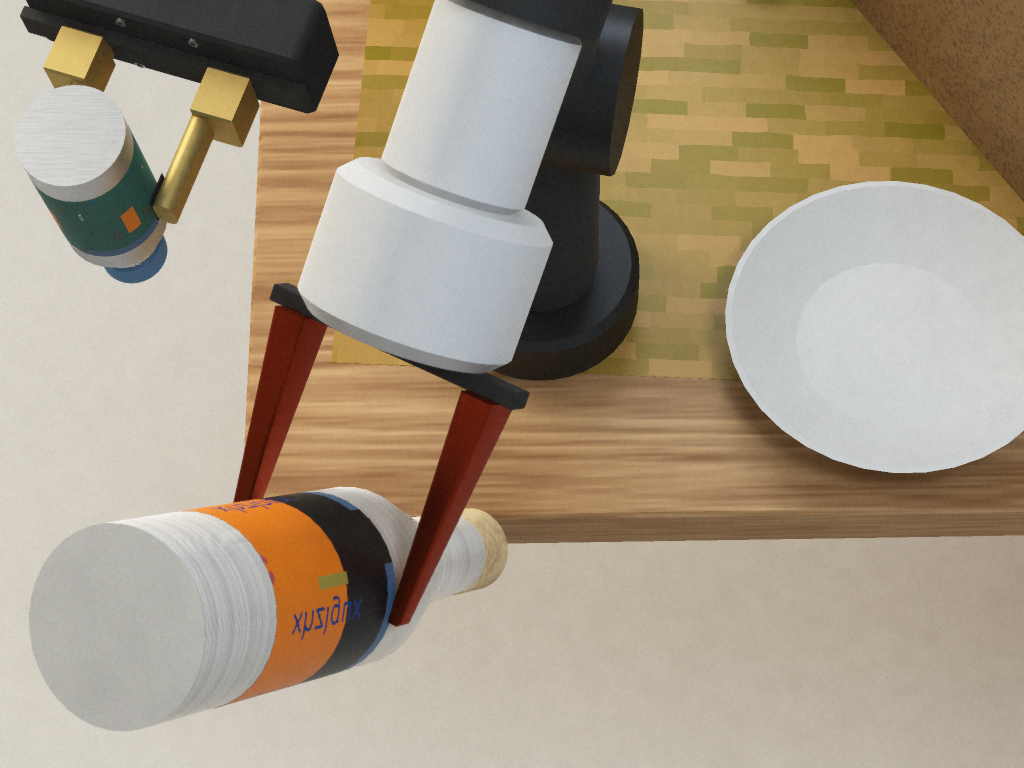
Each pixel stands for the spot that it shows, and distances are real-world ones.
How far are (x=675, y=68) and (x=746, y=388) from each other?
0.21 m

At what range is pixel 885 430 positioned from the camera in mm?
1254

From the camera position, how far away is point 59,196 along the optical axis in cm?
105.4

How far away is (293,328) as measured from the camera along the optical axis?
0.83 metres

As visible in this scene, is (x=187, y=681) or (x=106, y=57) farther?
(x=106, y=57)

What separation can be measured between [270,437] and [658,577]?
1364 millimetres

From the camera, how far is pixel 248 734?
2123 millimetres

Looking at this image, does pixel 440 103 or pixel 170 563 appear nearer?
pixel 170 563

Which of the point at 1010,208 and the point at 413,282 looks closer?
the point at 413,282

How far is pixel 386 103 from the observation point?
4.470 ft

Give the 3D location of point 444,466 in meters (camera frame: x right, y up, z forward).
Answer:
(-0.021, -0.026, 0.815)

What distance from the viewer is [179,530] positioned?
0.75 m

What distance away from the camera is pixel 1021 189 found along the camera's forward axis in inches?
51.97

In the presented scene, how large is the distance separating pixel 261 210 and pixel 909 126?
13.36 inches

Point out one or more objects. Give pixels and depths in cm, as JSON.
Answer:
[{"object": "bottle", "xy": [93, 180], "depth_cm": 104.4}]

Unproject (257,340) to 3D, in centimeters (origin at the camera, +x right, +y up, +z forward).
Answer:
(-12.7, 2.2, 129.3)

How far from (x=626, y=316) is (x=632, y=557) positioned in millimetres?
947

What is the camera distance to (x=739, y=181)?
4.377ft
